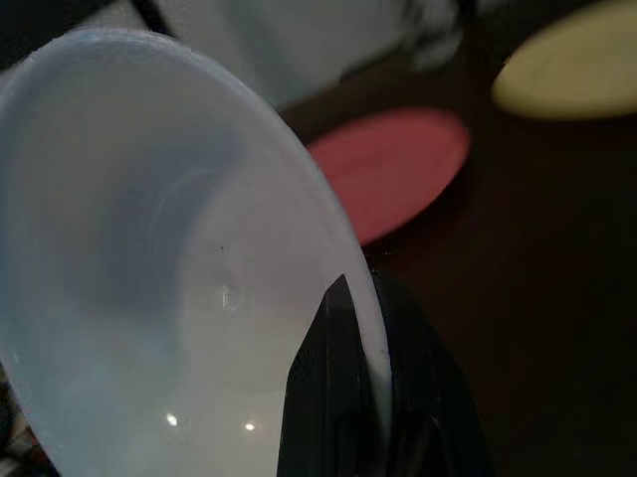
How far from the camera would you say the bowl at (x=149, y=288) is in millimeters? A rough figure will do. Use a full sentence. Seen from the camera, the bowl at (x=149, y=288) lies at a depth of 149 mm.
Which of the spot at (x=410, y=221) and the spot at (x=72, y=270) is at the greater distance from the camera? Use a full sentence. Of the pair the spot at (x=410, y=221) and the spot at (x=72, y=270), the one farther out is the spot at (x=410, y=221).
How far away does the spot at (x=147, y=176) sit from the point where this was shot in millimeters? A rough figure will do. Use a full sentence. Relative to the camera, the spot at (x=147, y=176) sits at a depth of 128 mm.
